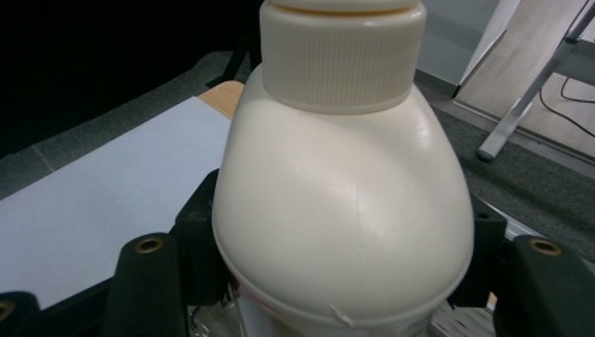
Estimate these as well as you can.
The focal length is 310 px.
How far is it from the point at 479,48 over to the point at 171,173? Answer in millimetres. Write numbers in words.
One thousand five hundred forty-three millimetres
Estimate how far from the lens the point at 479,48 is. Answer in millimetres. Write numbers in words.
One thousand four hundred eight millimetres
Quick one: depth of the point at 483,254? Answer in millimetres. Write numbers in words.
Seventy-four millimetres
